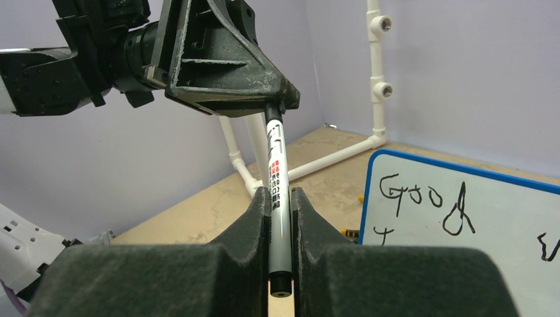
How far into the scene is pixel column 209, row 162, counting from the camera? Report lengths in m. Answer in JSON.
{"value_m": 0.814}
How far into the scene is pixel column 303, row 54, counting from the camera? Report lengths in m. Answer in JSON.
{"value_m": 0.917}
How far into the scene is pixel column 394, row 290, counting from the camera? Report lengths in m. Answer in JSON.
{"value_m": 0.032}
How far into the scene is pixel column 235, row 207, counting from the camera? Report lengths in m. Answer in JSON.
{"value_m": 0.677}
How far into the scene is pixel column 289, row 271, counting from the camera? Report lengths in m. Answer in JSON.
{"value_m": 0.102}
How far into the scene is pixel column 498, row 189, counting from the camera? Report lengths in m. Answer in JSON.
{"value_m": 0.236}
